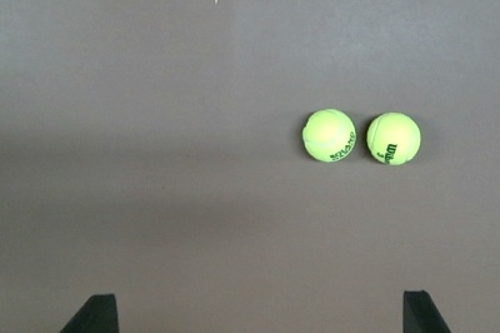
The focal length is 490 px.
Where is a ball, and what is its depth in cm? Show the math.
Location: (330, 134)
Endpoints: (329, 109), (329, 162)
Apparent size = 162 - 109 = 53 px
Actual size ≈ 6.5 cm
Distance from the camera = focal length * actual size / apparent size = 490 * 6.5 / 53 = 60.1 cm
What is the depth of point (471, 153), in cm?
65.7
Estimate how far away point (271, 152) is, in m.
0.655
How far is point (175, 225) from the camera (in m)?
0.666
